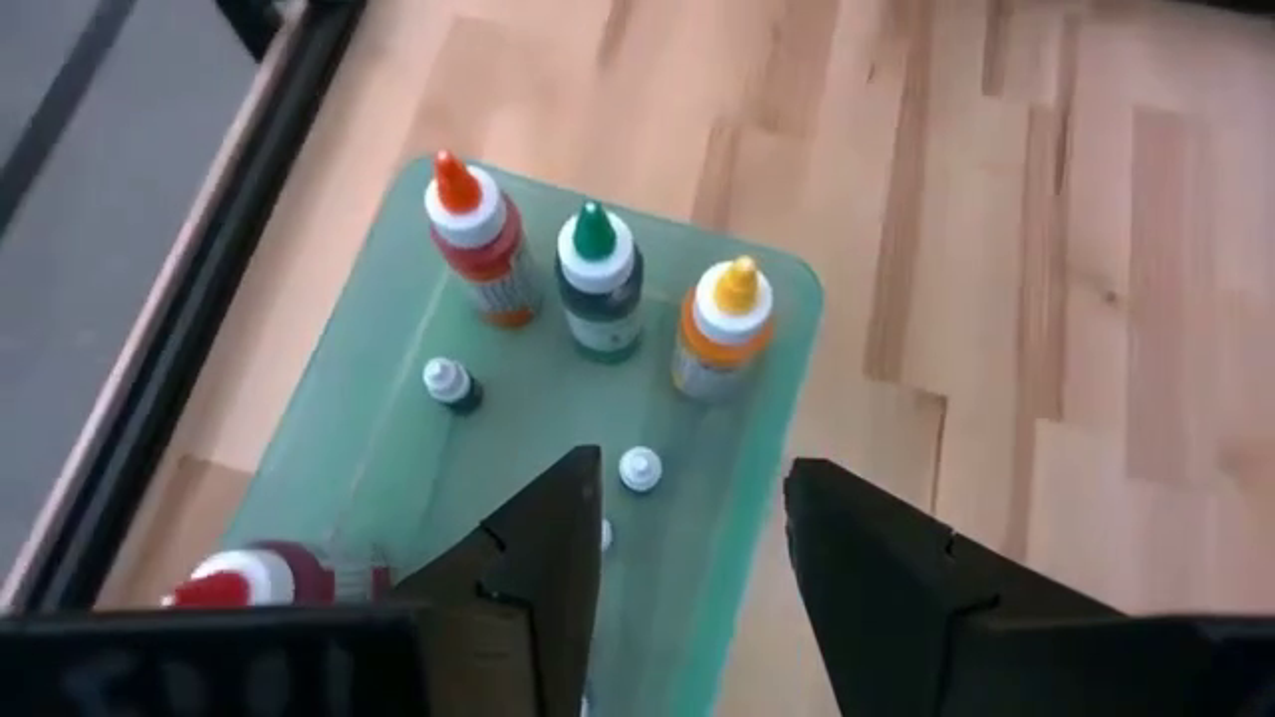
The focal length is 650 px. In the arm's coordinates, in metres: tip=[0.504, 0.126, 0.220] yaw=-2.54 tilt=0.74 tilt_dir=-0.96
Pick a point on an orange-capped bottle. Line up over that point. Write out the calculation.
Orange-capped bottle: pixel (473, 243)
Where the gripper would land: (669, 573)
Gap right in the picture ≈ -0.074 m
Gap up in the picture ≈ 0.108 m
Picture right, in the arm's axes = (cos(yaw), sin(yaw)) = (cos(-2.54), sin(-2.54)) = (-0.824, -0.566)
Picture up, in the arm's axes = (-sin(yaw), cos(yaw)) = (0.566, -0.824)
Move = gap right × picture right + gap up × picture up = -0.074 × (-0.824, -0.566) + 0.108 × (0.566, -0.824) = (0.122, -0.047) m
Target = tip + move = (0.504, 0.126) + (0.122, -0.047) = (0.626, 0.079) m
Distance to move = √(0.122² + (-0.047)²) = 0.131 m
Lined up before the move (within 0.02 m)? 0.131 ≥ 0.02, so no
